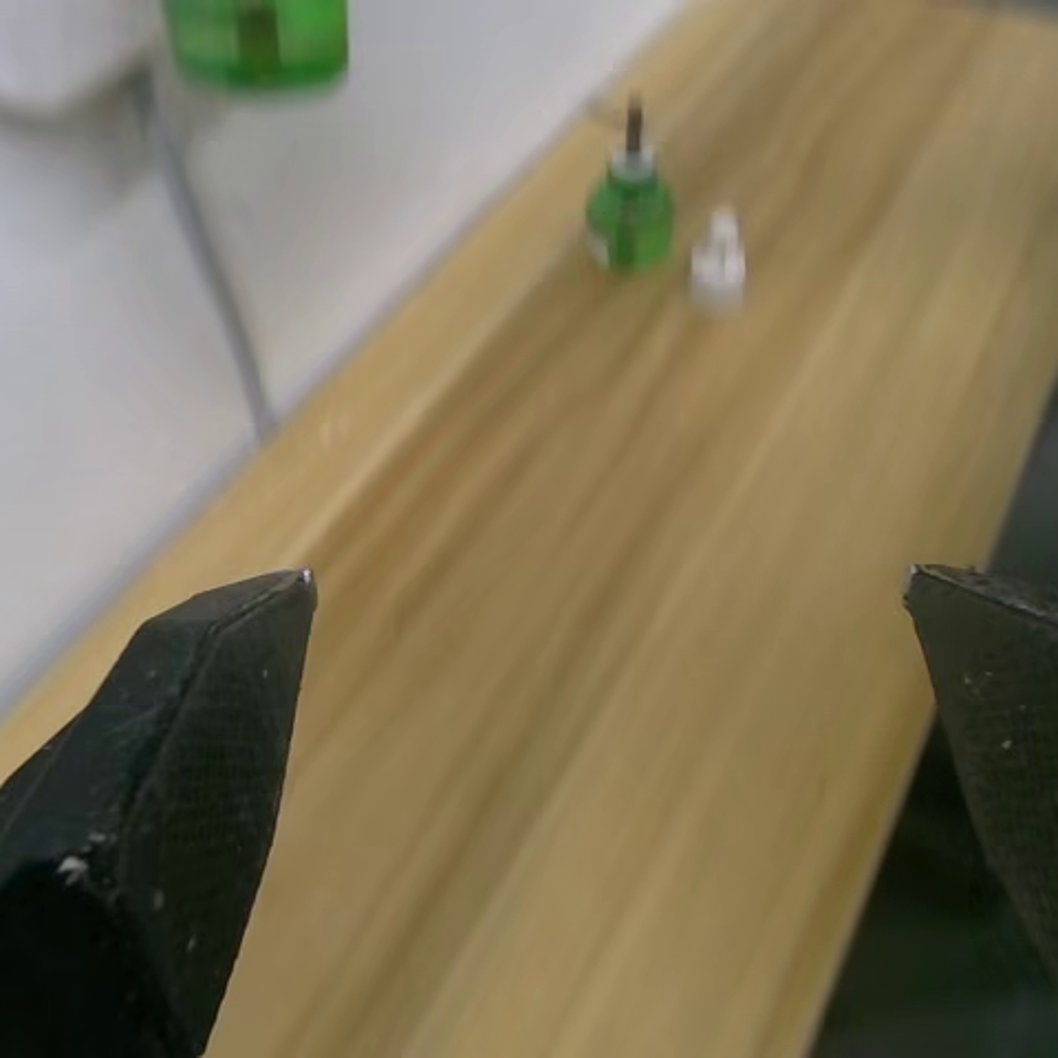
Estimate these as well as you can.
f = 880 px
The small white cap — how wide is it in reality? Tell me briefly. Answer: About 28 millimetres across.
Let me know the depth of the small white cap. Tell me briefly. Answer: Roughly 445 millimetres.
